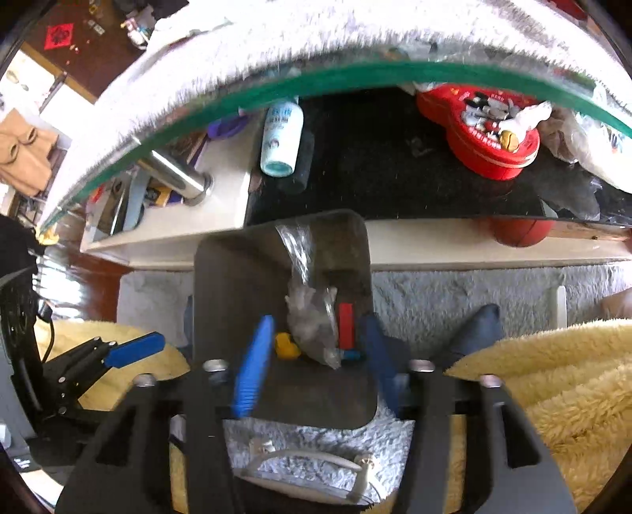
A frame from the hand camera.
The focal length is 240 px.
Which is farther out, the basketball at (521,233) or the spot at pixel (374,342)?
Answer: the basketball at (521,233)
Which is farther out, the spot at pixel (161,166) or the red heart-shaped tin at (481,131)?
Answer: the spot at pixel (161,166)
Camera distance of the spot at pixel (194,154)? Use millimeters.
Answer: 315mm
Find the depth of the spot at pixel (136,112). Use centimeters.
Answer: 10.7cm
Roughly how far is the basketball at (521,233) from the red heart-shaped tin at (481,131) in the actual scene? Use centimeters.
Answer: 15.2cm
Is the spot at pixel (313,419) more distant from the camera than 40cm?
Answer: no
